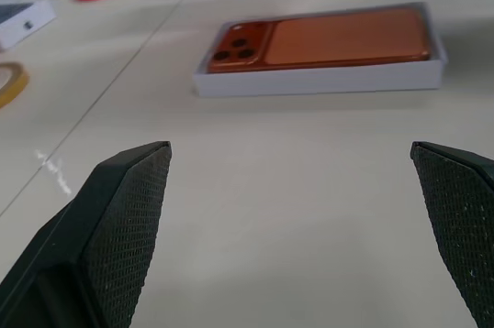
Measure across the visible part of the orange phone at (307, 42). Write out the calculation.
Physical size ~ 15.4 cm
Edges: (215, 50), (427, 32)
Apparent size = sqrt((427 - 215)**2 + (50 - 32)**2) = 213 px
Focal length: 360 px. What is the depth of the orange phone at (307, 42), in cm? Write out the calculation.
Depth = focal length * physical size / apparent size = 360 * 15.4 / 213 = 26.0 cm
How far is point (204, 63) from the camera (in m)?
0.287
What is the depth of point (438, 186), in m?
0.090
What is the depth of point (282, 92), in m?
0.263
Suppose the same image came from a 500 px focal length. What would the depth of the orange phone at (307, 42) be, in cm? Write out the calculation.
Depth = focal length * physical size / apparent size = 500 * 15.4 / 213 = 36.2 cm
